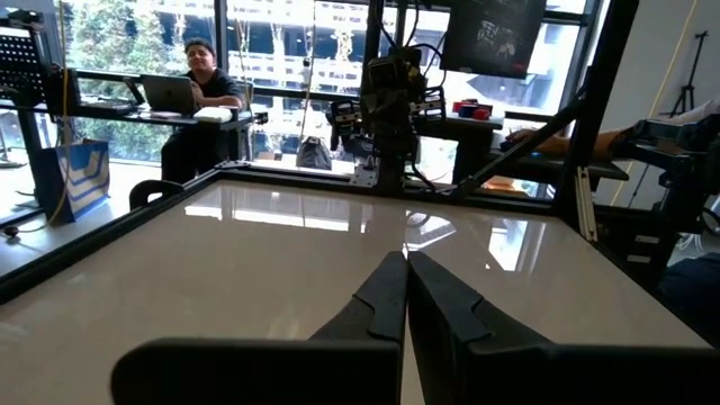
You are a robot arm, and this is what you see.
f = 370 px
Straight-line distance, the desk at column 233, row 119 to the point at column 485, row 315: two hundred thirty-two centimetres.
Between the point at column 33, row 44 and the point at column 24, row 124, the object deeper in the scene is the point at column 24, row 124.
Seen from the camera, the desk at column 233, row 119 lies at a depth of two hundred eighteen centimetres.
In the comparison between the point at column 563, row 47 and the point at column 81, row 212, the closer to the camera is the point at column 81, row 212.
